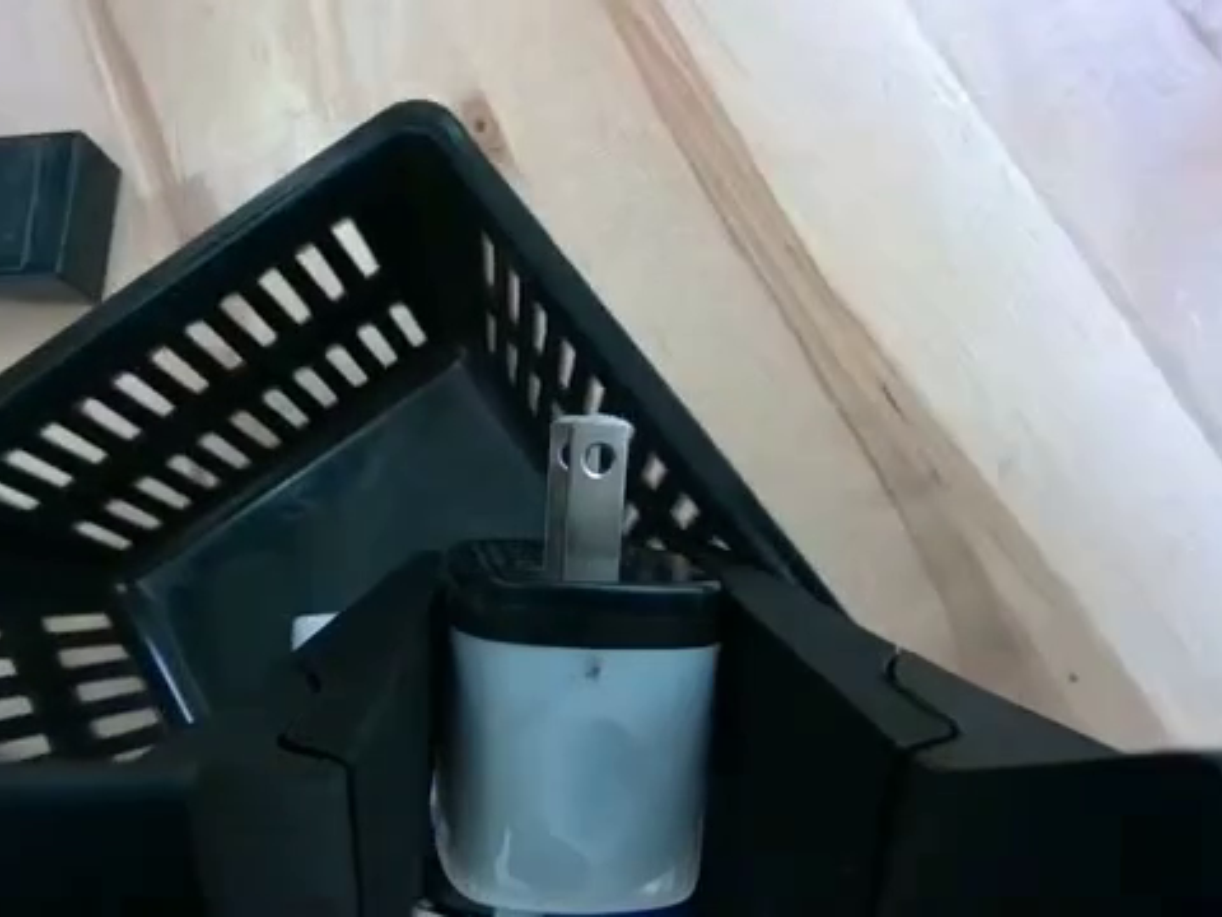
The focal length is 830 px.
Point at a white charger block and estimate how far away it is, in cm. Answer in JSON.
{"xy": [574, 765], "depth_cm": 8.1}
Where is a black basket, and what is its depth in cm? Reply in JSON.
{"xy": [268, 431], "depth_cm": 15.5}
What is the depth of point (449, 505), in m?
0.16
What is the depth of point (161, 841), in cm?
3.6
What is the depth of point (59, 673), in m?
0.14
